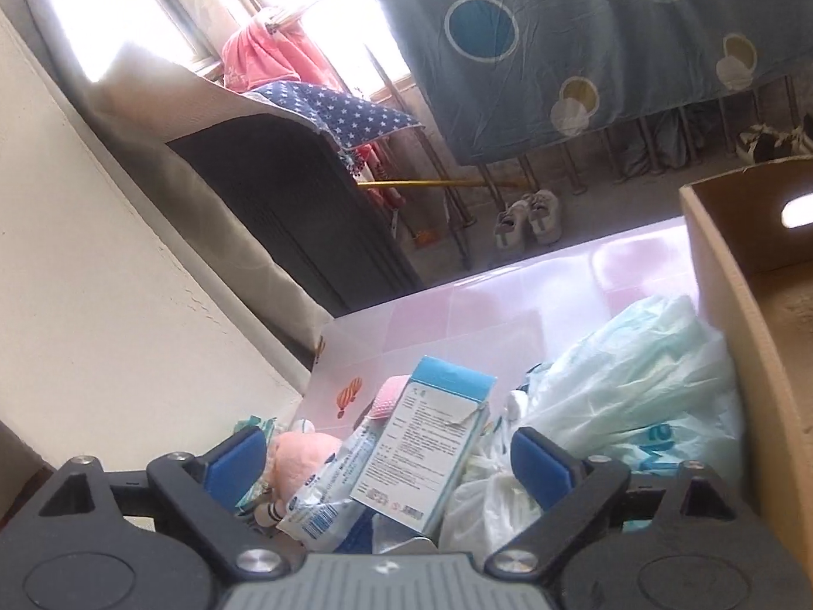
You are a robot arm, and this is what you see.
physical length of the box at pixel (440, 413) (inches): 5.4
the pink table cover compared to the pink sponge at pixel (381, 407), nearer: pink sponge
